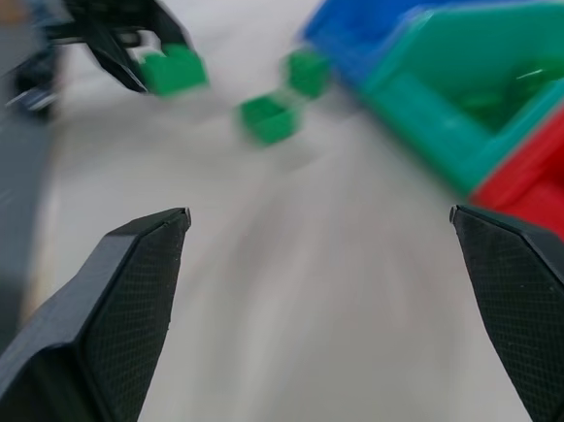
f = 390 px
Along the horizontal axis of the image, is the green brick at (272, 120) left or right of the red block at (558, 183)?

left

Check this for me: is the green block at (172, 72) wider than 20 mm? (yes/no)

yes

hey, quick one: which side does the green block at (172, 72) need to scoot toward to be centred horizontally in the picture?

right

